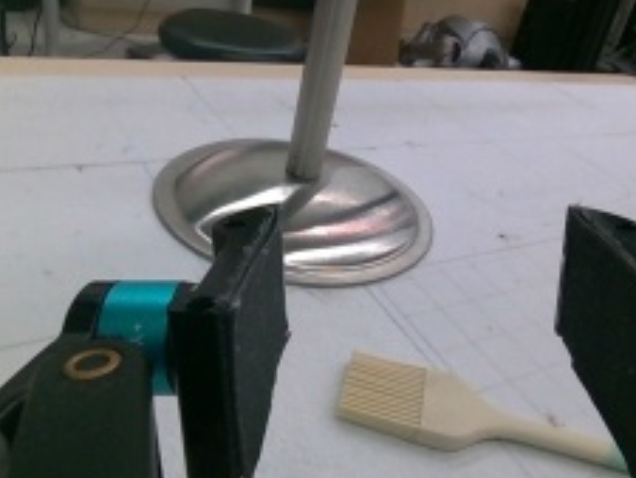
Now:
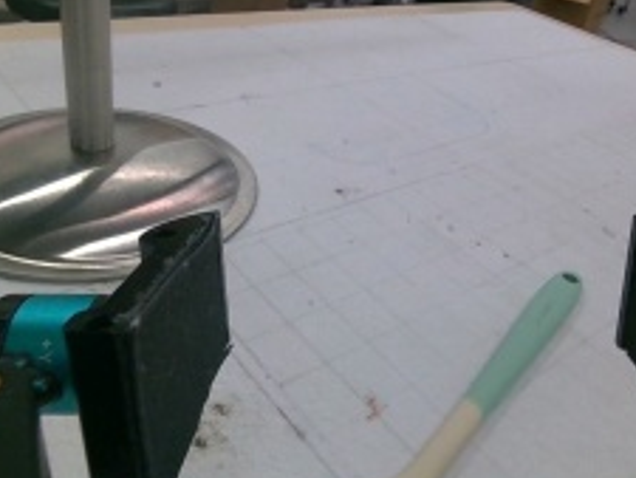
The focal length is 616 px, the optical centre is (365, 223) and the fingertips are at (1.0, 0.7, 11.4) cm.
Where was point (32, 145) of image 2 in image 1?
[247, 164]
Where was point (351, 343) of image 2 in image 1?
[528, 368]
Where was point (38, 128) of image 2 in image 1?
[249, 152]
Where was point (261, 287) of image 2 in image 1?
[446, 310]
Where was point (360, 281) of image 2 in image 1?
[530, 316]
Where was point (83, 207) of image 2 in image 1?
[293, 221]
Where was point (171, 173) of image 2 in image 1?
[352, 198]
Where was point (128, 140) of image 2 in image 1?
[327, 169]
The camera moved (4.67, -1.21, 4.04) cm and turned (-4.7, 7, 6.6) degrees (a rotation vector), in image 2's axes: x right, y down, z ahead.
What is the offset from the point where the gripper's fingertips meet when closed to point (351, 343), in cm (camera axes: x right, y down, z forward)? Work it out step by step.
In image 1: (528, 368)
Lens distortion: small
Without the rotation = (528, 368) rotated by (4.7, -7, -6.6) degrees = (460, 298)
Parallax in x = 460 − 351 = 109 px
Pixels from centre = 460 − 365 = 95 px
Depth = (focal length × move right − pixels from centre × move ahead) / parallax = (616 × 4.67 − 95 × 4.04) / 109 = (2876.72 − 383.8) / 109 = 2492.92 / 109 = 22.9 cm
Right of the camera = (x − centre x) × depth / focal length = (351 − 365) × 22.9 / 616 = -0.5 cm
Down from the camera = (y − centre y) × depth / focal length = (343 − 223) × 22.9 / 616 = 4.5 cm
From the fingertips = (right, down, depth) − fingertips = (-0.5, 4.5, 22.9) − (1.0, 0.7, 11.4) = (-1.5, 3.8, 11.5) cm
Would the fingertips close on that exact spot? no
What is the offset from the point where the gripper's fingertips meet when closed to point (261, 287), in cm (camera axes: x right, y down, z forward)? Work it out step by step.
In image 1: (446, 310)
Lens distortion: small
Without the rotation = (446, 310) rotated by (4.7, -7, -6.6) degrees = (376, 253)
Parallax in x = 376 − 261 = 115 px
Pixels from centre = 376 − 365 = 11 px
Depth = (focal length × move right − pixels from centre × move ahead) / parallax = (616 × 4.67 − 11 × 4.04) / 115 = (2876.72 − 44.44) / 115 = 2832.28 / 115 = 24.6 cm
Right of the camera = (x − centre x) × depth / focal length = (261 − 365) × 24.6 / 616 = -4.2 cm
Down from the camera = (y − centre y) × depth / focal length = (287 − 223) × 24.6 / 616 = 2.6 cm
From the fingertips = (right, down, depth) − fingertips = (-4.2, 2.6, 24.6) − (1.0, 0.7, 11.4) = (-5.2, 1.9, 13.2) cm
Would the fingertips close on that exact spot? no
